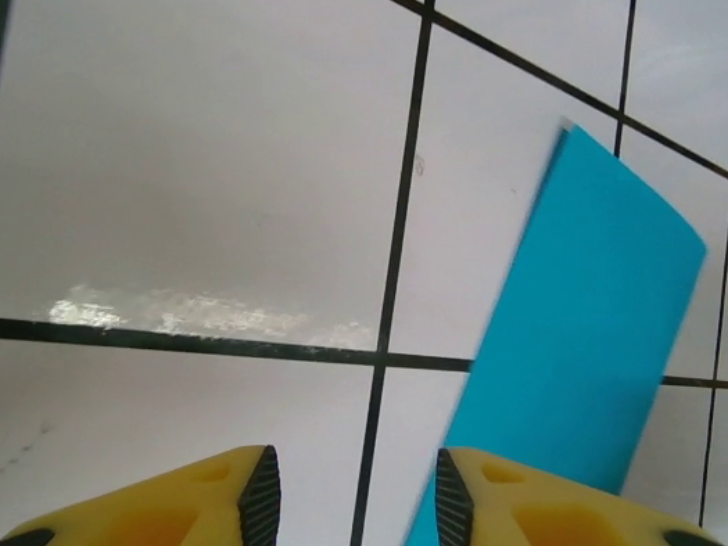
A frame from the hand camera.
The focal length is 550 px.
<question>what is distance of the surface at (519, 398) to the camera</question>
<answer>18.4 cm</answer>
<question>Guess how far the surface at (678, 74) is from the lens.</question>
<answer>23.8 cm</answer>
<question>How far does the surface at (519, 398) sit from the surface at (397, 323)?</question>
<answer>5.9 cm</answer>
<question>depth of the surface at (634, 399) relative to the surface at (39, 248), how much more</question>
<answer>12.0 cm</answer>
